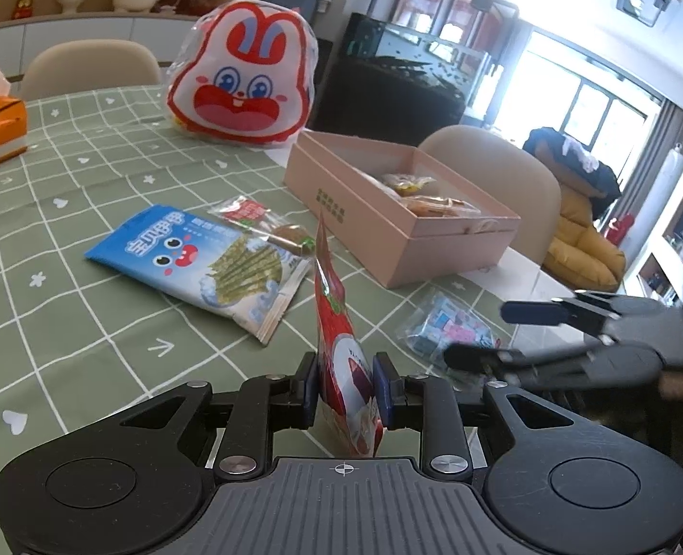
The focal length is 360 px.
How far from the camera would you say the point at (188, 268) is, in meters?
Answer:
0.222
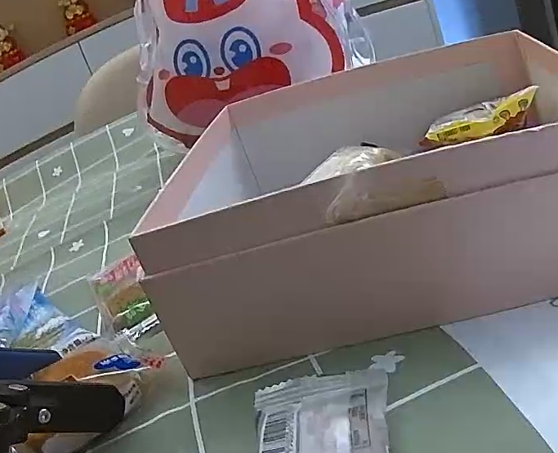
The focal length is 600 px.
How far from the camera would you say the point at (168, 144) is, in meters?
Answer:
0.664
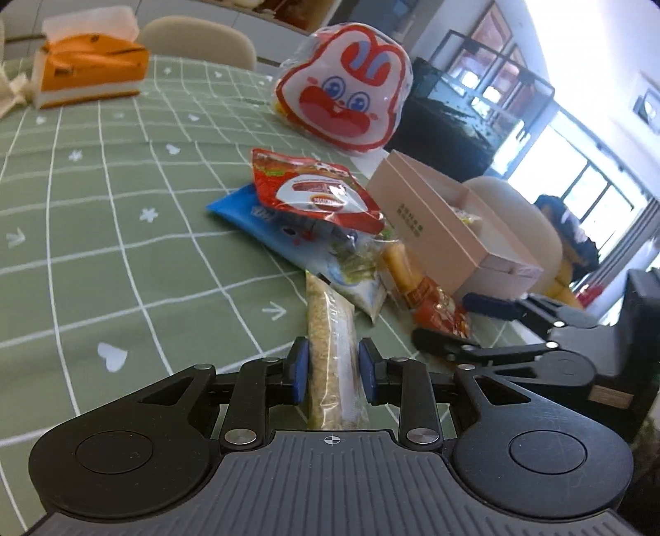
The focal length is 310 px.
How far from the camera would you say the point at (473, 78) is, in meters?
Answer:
2.374
